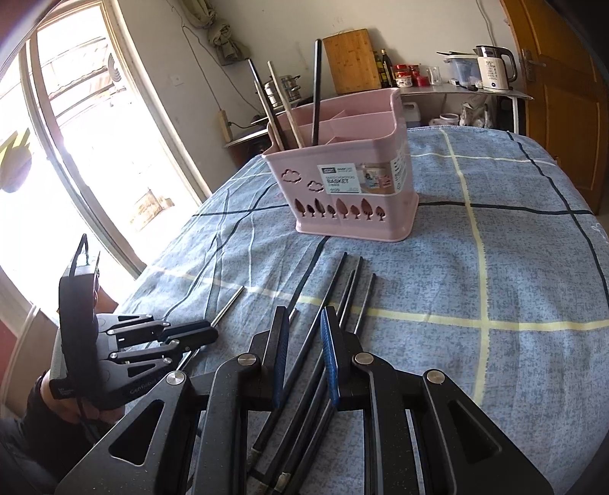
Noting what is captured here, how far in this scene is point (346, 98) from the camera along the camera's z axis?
22.7cm

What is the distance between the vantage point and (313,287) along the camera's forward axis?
0.728ft

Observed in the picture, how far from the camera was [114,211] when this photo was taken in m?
2.736

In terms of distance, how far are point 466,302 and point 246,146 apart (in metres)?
1.666

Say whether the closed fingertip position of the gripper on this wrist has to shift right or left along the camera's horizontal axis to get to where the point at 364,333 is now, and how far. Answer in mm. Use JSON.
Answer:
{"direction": "right", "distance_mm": 46}

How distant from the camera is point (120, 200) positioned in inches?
110.72

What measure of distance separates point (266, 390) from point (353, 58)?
1.630 metres

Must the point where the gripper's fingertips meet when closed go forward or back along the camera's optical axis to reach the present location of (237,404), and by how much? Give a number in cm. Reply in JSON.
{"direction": "back", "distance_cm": 7.3}

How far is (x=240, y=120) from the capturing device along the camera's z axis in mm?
1456

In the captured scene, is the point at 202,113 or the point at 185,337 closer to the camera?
the point at 185,337

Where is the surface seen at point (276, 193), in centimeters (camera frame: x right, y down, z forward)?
(-4.6, -11.0, 40.1)

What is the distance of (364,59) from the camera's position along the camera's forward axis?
3.326 ft

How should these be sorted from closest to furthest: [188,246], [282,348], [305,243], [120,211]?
[282,348] → [305,243] → [188,246] → [120,211]

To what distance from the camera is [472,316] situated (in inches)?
5.47

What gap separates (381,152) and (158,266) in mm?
413

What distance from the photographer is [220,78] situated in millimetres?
1224

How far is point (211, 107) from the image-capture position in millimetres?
1240

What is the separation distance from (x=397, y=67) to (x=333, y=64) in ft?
1.361

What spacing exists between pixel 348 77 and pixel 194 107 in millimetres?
994

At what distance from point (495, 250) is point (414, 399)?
0.184 metres

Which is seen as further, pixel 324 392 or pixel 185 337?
pixel 185 337

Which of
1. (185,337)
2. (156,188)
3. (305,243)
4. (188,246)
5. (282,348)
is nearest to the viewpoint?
(282,348)

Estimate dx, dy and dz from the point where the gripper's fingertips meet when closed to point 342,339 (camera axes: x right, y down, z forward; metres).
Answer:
(0.015, -0.002, -0.037)

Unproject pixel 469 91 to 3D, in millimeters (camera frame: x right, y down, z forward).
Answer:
(748, -739, 646)

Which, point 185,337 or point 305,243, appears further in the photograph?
point 305,243

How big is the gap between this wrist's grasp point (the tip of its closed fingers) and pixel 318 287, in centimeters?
9.2

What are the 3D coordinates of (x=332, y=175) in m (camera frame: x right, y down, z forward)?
(0.028, -0.077, 0.214)
